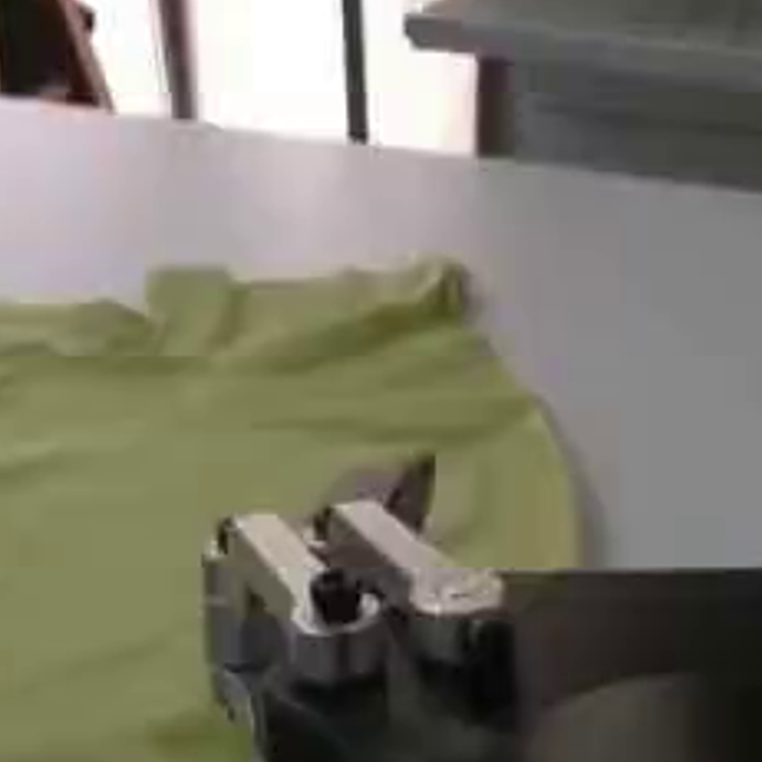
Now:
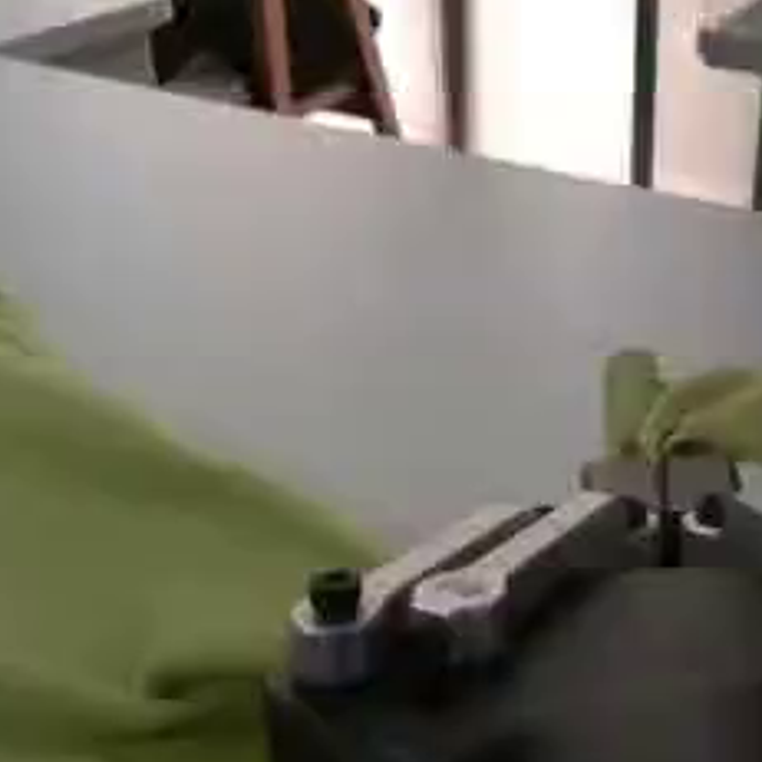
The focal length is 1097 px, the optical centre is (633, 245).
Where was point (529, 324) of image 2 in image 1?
[235, 242]
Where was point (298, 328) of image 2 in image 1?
[28, 258]
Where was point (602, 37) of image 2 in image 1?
[321, 32]
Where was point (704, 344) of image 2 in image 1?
[381, 246]
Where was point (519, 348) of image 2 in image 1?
[226, 259]
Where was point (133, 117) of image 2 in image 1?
out of view
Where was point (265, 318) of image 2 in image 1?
out of view
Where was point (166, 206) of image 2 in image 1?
out of view
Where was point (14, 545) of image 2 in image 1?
out of view
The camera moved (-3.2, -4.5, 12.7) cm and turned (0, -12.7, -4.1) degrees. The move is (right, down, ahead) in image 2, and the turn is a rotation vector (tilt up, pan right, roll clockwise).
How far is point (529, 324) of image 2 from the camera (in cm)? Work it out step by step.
In image 1: (235, 242)
Lens distortion: small
Without the rotation = (235, 242) rotated by (0, 12.7, 4.1) degrees = (495, 224)
Disparity in y = 224 - 324 = -100 px
Pixels from centre = 224 - 245 = -21 px
Depth = (focal length * move down - pixels from centre * move ahead) / disparity = (1097 * (-4.5) - (-21) * 12.7) / (-100) = (-4936.5 - (-266.7)) / (-100) = -4669.8 / (-100) = 46.7 cm
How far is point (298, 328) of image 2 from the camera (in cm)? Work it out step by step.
In image 1: (28, 258)
Lens distortion: small
Without the rotation = (28, 258) rotated by (0, 12.7, 4.1) degrees = (315, 226)
Disparity in y = 226 - 328 = -102 px
Pixels from centre = 226 - 245 = -19 px
Depth = (focal length * move down - pixels from centre * move ahead) / disparity = (1097 * (-4.5) - (-19) * 12.7) / (-102) = (-4936.5 - (-241.3)) / (-102) = -4695.2 / (-102) = 46.0 cm
